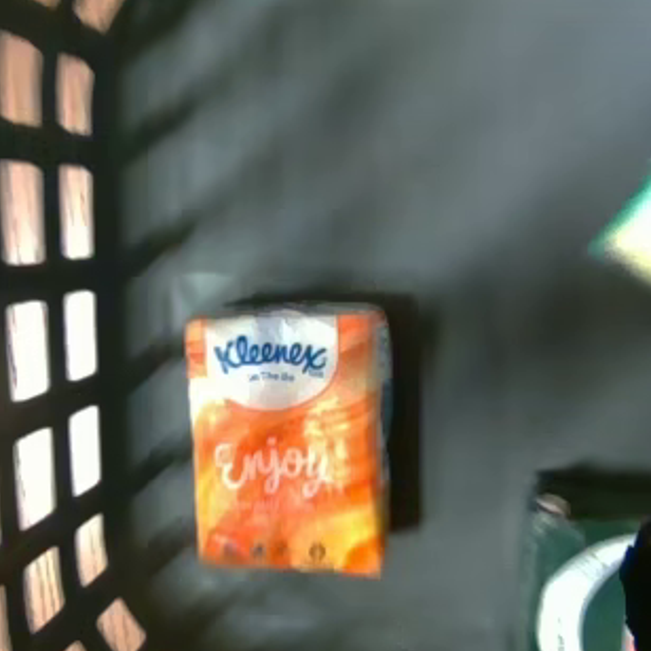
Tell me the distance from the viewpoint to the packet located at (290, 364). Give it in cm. It's roughly 18.2 centimetres from the lens.
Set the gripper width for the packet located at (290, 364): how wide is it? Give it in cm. The packet located at (290, 364): about 5.1 centimetres.
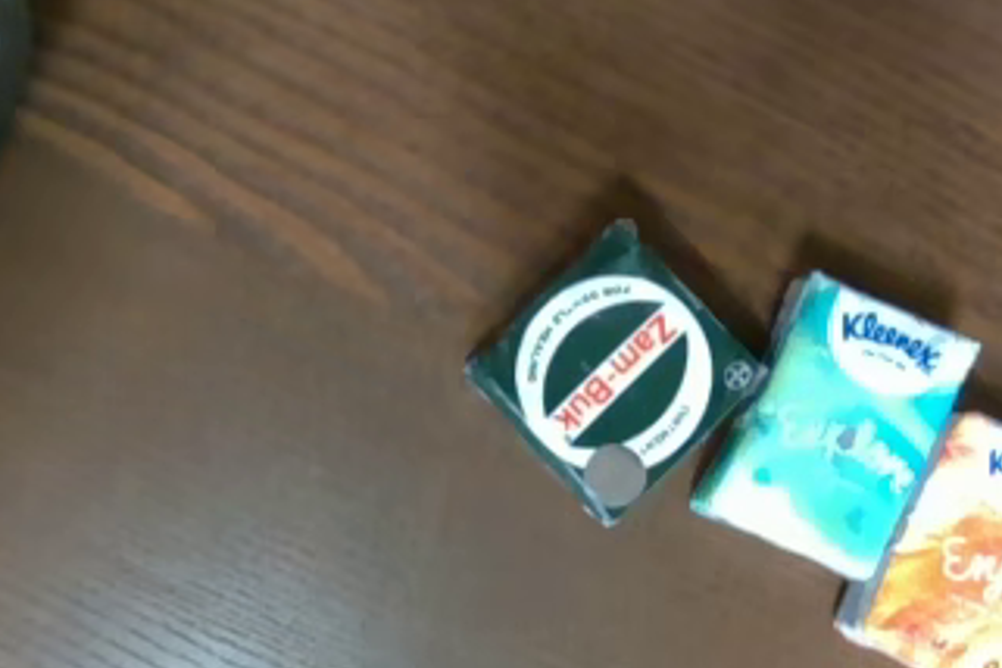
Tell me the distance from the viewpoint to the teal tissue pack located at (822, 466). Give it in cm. It's roughly 28.0 centimetres from the lens.
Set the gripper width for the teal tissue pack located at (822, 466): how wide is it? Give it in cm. The teal tissue pack located at (822, 466): about 5.0 centimetres.
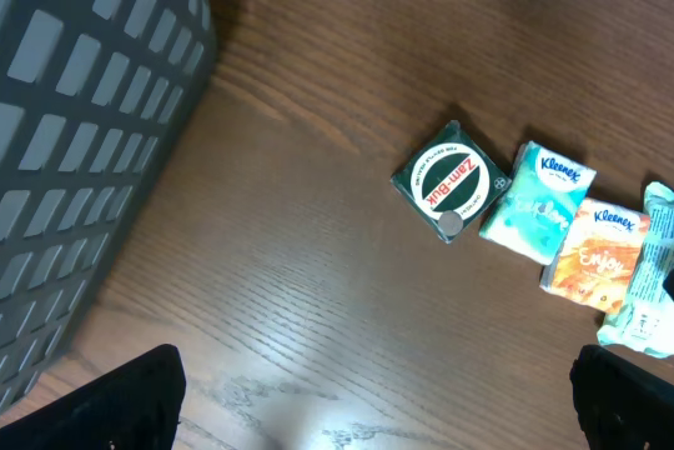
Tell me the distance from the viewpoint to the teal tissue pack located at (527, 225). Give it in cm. It's roughly 28.0 centimetres from the lens.
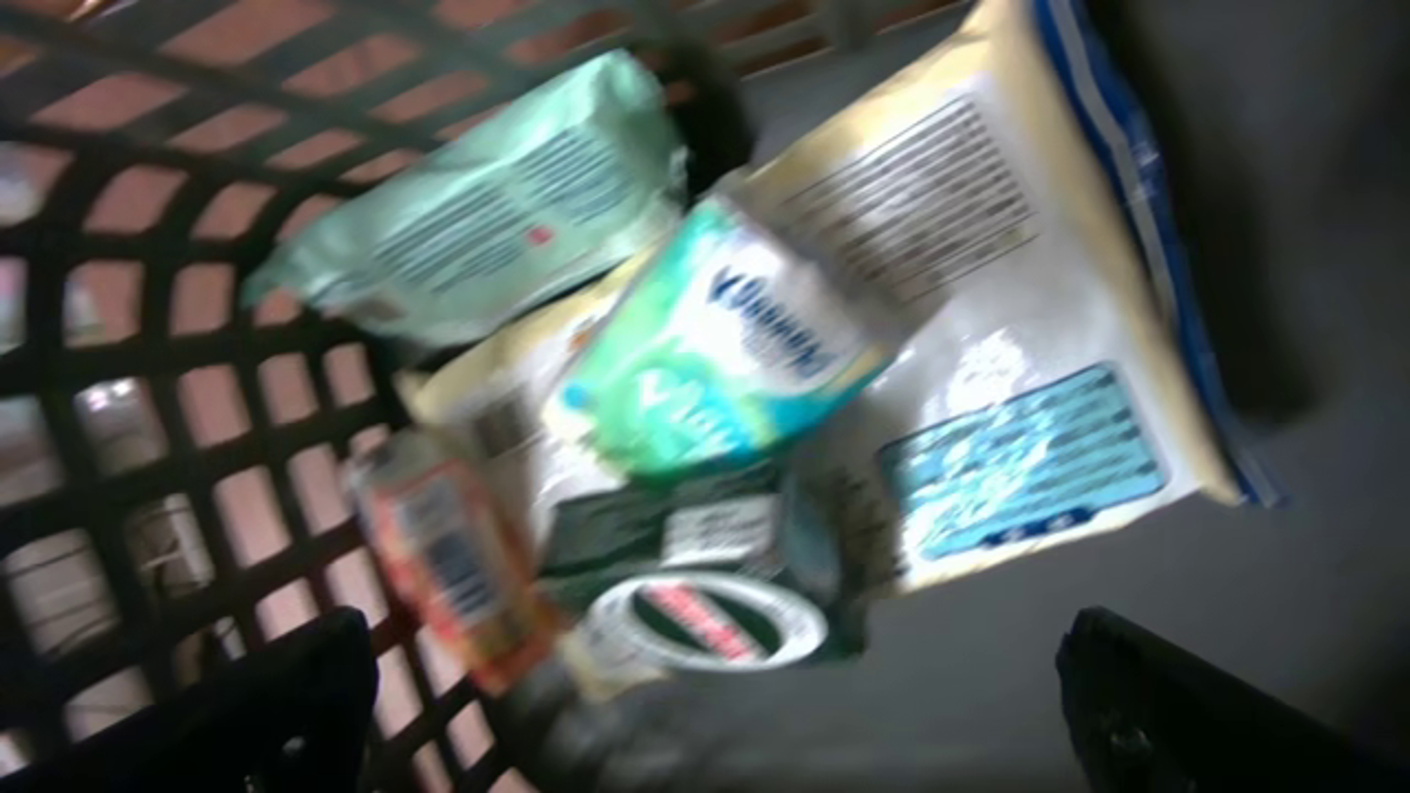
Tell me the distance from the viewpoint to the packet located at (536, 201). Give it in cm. It's roughly 17.5 centimetres from the lens.
